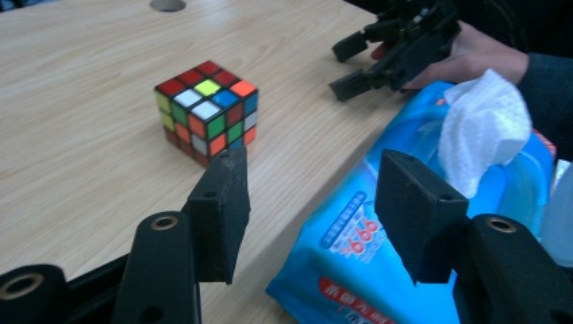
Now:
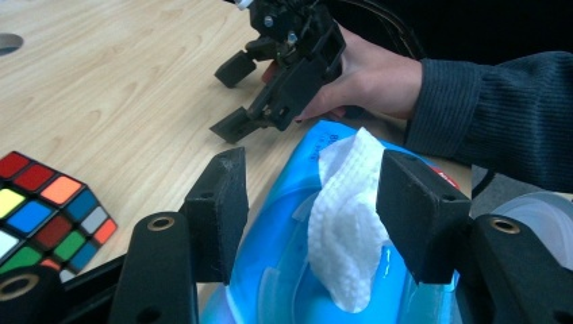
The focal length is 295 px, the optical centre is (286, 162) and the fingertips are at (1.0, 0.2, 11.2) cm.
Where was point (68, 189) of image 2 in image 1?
[247, 89]
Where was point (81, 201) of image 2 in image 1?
[251, 101]
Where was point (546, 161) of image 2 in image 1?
out of view
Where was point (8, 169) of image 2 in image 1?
[207, 70]
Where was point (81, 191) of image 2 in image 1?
[254, 93]
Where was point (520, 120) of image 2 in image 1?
out of view
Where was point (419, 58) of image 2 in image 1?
[526, 51]
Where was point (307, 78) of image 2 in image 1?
[425, 50]
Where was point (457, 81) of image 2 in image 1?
[562, 72]
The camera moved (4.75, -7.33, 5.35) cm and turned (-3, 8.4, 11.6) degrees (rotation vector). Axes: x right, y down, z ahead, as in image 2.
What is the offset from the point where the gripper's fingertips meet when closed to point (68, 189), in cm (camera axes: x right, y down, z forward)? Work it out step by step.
In image 1: (247, 89)
Lens distortion: small
With the camera's turn undone = (247, 89) rotated by (3, -8.4, -11.6) degrees = (185, 84)
Disparity in x = 185 - 68 = 117 px
Pixels from centre = 185 - 286 = -101 px
Depth = (focal length * move right - pixels from centre * move ahead) / disparity = (295 * 4.75 - (-101) * 5.35) / 117 = (1401.25 - (-540.35)) / 117 = 1941.6 / 117 = 16.6 cm
Right of the camera: about -12.5 cm
Down from the camera: about 1.6 cm
From the fingertips = (right, down, depth) - fingertips = (-12.5, 1.6, 16.6) - (1.0, 0.2, 11.2) = (-13.5, 1.4, 5.4) cm
Between the fingers? no
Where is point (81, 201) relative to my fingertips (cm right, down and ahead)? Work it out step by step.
In image 1: (251, 101)
Lens distortion: small
With the camera's turn undone = (251, 101) rotated by (3, -8.4, -11.6) degrees = (192, 96)
Disparity in x = 192 - 81 = 111 px
Pixels from centre = 192 - 286 = -94 px
Depth = (focal length * move right - pixels from centre * move ahead) / disparity = (295 * 4.75 - (-94) * 5.35) / 111 = (1401.25 - (-502.9)) / 111 = 1904.15 / 111 = 17.2 cm
Right of the camera = (x - centre x) * depth / focal length = (81 - 286) * 17.2 / 295 = -12.0 cm
Down from the camera = (y - centre y) * depth / focal length = (201 - 162) * 17.2 / 295 = 2.3 cm
From the fingertips = (right, down, depth) - fingertips = (-12.0, 2.3, 17.2) - (1.0, 0.2, 11.2) = (-13.0, 2.1, 6.0) cm
Between the fingers? no
